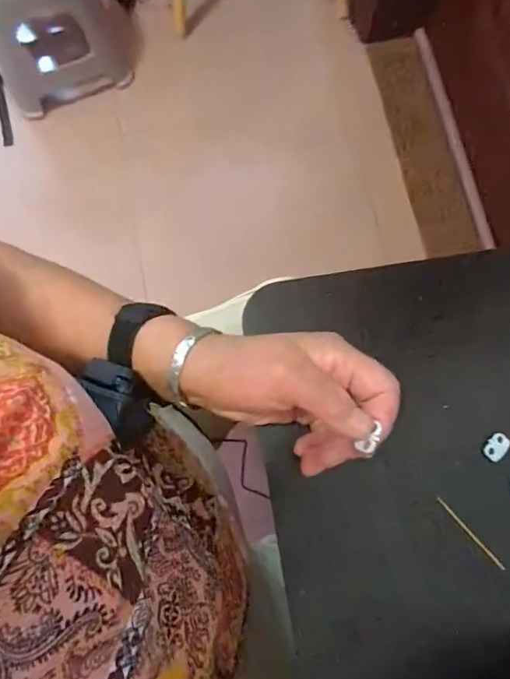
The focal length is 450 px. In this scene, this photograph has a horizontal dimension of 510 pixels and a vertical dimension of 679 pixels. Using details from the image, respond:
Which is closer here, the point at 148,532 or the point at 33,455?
the point at 33,455

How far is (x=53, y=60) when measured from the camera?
1.28 m

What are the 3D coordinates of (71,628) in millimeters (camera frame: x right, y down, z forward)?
(-74, 117, 178)

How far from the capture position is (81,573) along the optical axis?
194mm

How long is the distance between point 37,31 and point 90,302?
4.401 feet

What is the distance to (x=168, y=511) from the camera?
0.986 feet

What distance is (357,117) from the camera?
1288 mm

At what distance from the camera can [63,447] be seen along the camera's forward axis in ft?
0.69

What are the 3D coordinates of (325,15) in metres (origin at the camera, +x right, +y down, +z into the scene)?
(0.197, -0.891, 1.291)

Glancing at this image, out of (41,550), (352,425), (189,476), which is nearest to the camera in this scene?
(41,550)

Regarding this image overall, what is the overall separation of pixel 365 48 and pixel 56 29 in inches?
33.49

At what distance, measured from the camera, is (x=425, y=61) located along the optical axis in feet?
4.06

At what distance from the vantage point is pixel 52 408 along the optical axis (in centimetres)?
21.7

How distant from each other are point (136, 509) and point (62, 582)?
65 mm

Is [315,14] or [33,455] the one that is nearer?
[33,455]

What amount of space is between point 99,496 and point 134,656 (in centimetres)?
7.1

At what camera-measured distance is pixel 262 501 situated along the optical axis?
2.341 feet

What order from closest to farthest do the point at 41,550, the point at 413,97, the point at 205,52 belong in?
the point at 41,550 < the point at 413,97 < the point at 205,52

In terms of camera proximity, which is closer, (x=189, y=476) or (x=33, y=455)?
(x=33, y=455)

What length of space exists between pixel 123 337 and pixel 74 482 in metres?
0.11

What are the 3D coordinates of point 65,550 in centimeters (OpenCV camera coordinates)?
(-8.2, 9.3, 19.4)

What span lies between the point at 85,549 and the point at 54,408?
0.219 feet

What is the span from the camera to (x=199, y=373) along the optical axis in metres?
0.26
